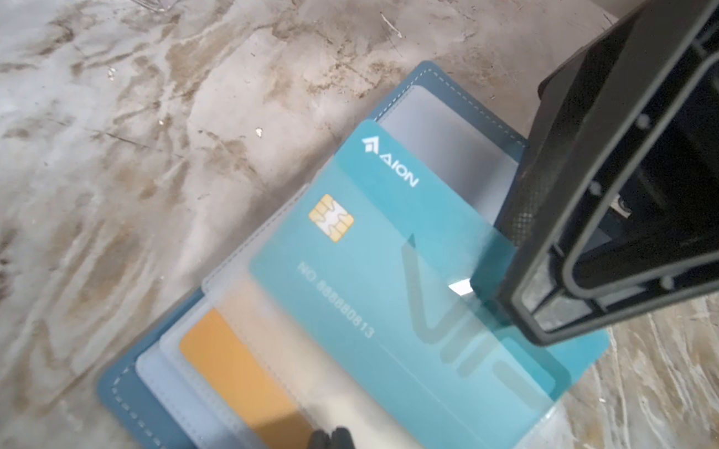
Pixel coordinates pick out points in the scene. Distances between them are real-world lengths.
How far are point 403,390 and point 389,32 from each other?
0.586 feet

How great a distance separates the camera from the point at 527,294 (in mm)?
88

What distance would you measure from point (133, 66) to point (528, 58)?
0.22 m

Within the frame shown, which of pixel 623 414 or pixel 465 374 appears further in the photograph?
pixel 623 414

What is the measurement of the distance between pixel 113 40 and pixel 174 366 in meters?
0.13

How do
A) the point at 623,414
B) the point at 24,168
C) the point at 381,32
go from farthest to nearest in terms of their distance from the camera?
the point at 381,32 → the point at 623,414 → the point at 24,168

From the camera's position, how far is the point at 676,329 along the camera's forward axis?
17.9 cm

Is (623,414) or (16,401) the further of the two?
(623,414)

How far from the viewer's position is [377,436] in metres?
0.10

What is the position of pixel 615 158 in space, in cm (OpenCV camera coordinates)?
(5.5, -1.3, 8.7)

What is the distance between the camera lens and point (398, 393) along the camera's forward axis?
0.317 feet

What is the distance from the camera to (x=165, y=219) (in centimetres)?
12.0

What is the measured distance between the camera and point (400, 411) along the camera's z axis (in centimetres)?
9.7

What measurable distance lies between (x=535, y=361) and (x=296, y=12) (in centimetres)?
18.0

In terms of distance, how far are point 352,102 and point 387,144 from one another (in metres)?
0.08

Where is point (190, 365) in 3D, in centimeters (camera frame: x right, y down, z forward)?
(-4.6, 3.6, 9.6)

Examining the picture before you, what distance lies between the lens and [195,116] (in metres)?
0.14

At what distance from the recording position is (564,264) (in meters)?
0.09

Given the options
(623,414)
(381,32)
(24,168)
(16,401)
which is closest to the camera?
(16,401)

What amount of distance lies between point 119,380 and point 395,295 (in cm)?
7.6

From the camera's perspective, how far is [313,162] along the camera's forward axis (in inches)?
5.98

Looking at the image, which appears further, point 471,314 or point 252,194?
point 252,194

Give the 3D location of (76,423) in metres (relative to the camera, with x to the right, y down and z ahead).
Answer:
(-0.073, 0.048, 0.088)
